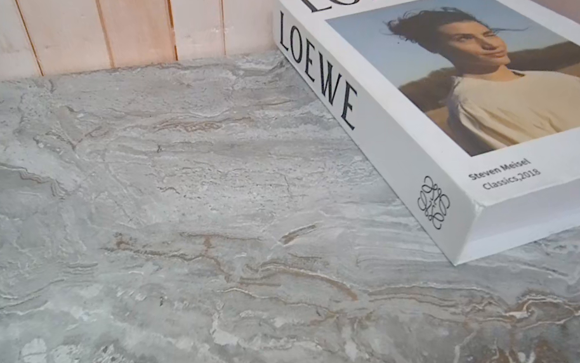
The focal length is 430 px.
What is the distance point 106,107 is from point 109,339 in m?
0.21

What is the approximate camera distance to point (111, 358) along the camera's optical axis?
0.611 feet

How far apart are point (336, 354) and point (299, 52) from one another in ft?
0.81

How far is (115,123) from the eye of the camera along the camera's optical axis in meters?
0.33

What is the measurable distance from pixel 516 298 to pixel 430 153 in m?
0.08

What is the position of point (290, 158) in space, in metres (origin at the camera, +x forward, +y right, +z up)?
(0.300, -0.002, 0.013)

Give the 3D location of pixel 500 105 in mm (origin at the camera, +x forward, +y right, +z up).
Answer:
(270, 119, 39)

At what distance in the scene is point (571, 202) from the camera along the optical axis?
23.5 cm

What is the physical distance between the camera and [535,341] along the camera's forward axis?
205mm

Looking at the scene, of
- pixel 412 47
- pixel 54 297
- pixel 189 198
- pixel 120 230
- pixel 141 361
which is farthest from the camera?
pixel 412 47

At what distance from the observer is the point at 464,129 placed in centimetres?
25.2

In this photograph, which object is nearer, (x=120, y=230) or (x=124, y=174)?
(x=120, y=230)

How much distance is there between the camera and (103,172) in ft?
0.94

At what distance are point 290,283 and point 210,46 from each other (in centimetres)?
26.1

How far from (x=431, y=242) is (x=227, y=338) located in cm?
12.4

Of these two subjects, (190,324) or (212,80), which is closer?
(190,324)

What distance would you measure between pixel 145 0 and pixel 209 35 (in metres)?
0.06

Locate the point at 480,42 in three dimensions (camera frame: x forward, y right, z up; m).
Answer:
(0.328, 0.129, 0.088)

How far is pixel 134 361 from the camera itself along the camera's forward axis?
186 millimetres

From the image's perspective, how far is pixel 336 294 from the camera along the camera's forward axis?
219 millimetres

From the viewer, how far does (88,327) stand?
0.648 ft

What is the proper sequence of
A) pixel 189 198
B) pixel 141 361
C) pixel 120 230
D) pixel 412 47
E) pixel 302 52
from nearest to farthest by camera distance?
pixel 141 361 < pixel 120 230 < pixel 189 198 < pixel 412 47 < pixel 302 52

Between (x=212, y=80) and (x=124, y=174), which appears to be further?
(x=212, y=80)
